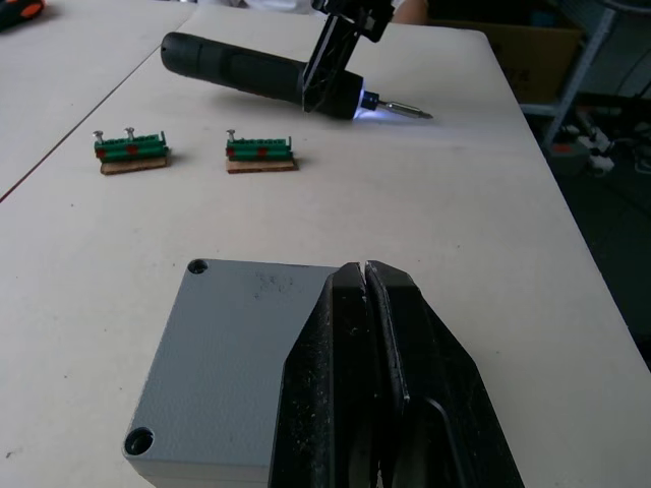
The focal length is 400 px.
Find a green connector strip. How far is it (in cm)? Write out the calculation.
Pixel: (143, 146)
Edge pixels: (96, 154), (165, 143)
Apparent size = √((165 − 96)² + (154 − 143)²) = 70 px
Physical size ≈ 4.8 cm
Depth = focal length × physical size / apparent size = 400 × 4.8 / 70 = 27.4 cm
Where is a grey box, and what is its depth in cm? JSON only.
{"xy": [201, 427], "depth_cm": 12.1}
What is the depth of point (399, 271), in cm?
8.5
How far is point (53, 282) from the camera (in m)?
0.220
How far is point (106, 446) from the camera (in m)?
0.166
